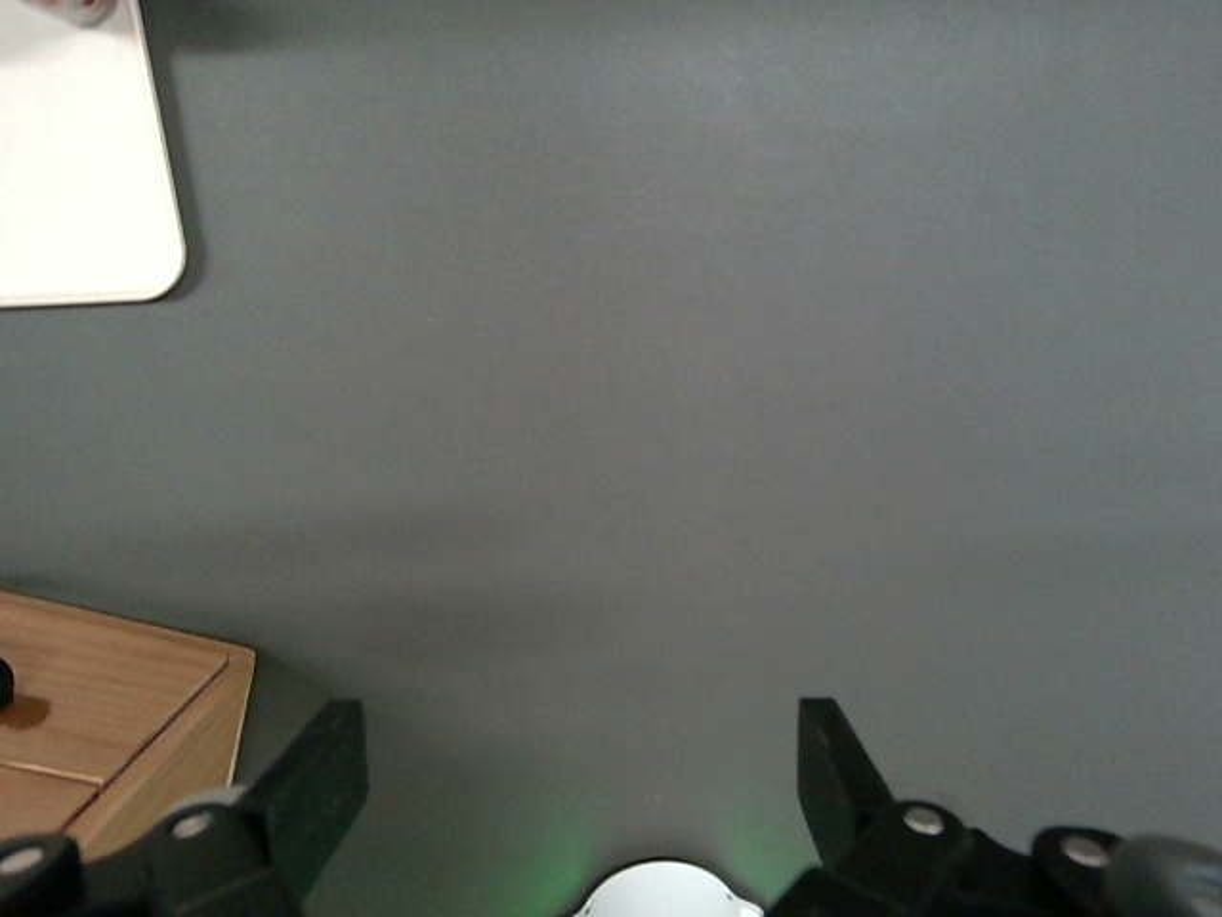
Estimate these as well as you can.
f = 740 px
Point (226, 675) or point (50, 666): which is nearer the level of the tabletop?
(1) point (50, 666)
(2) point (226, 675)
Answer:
2
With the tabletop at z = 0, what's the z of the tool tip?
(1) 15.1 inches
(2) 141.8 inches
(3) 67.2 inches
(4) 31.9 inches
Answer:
1
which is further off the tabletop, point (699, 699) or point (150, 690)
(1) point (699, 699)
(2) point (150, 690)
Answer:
2
